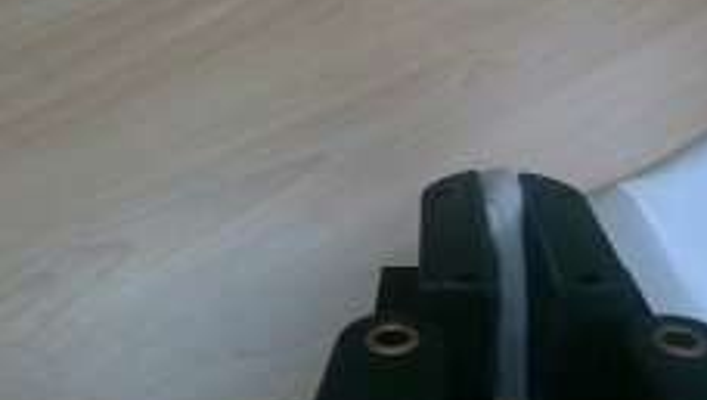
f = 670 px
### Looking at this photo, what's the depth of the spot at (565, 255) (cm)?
The camera is 7.8 centimeters from the spot at (565, 255).

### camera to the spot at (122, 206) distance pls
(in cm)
24.3 centimeters.

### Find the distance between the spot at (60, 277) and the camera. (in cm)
23.3 centimeters from the camera.

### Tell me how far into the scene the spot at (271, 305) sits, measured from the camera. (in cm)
It's roughly 22.8 centimeters from the lens.

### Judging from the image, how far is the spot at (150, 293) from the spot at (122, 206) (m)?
roughly 0.034 meters

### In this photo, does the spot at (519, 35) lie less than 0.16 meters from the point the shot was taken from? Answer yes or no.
no

